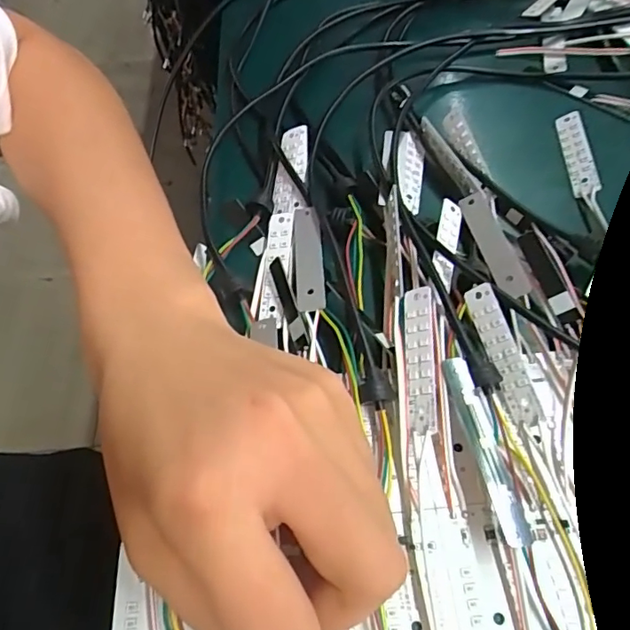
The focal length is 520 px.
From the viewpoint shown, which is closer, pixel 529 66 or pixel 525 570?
pixel 525 570

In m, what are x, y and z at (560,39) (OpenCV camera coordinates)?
(0.152, -0.170, 0.323)

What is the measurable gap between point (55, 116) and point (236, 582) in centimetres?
23.7

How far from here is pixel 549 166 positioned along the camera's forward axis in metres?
0.282

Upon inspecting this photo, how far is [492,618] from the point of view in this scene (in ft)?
0.563

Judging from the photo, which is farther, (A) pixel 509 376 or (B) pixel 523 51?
(B) pixel 523 51

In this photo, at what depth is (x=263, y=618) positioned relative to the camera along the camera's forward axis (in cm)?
12.1

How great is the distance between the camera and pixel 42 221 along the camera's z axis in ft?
3.625

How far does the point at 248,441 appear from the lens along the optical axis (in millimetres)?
128

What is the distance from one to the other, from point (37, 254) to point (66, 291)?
0.334 feet

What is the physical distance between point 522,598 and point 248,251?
0.598 feet

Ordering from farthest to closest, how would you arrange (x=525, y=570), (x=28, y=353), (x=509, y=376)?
(x=28, y=353) > (x=509, y=376) > (x=525, y=570)

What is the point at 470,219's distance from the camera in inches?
10.00

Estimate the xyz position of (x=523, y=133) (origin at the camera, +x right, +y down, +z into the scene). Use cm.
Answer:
(11.9, -10.3, 29.8)

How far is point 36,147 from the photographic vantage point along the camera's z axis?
25.5 centimetres

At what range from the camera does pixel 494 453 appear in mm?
198

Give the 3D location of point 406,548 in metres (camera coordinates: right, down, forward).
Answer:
(0.032, 0.082, 0.184)

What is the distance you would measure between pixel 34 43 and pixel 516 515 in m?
0.305

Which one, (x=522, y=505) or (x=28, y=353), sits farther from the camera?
(x=28, y=353)

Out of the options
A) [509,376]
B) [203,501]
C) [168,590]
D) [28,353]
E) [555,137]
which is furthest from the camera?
[28,353]

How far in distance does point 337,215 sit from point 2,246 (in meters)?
1.134

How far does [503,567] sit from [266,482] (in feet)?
0.342

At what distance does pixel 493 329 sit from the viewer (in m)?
0.214
